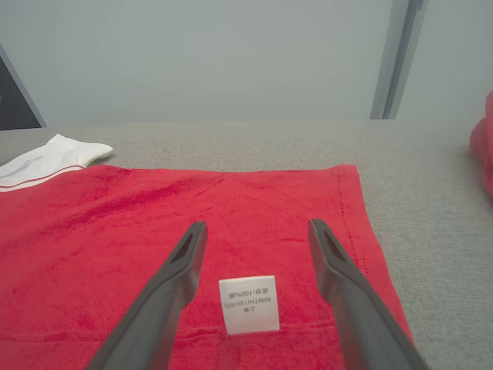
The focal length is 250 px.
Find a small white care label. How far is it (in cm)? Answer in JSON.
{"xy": [249, 304], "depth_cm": 11.6}
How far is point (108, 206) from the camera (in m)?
0.206
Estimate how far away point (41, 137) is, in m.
0.375
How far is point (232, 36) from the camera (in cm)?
56.3
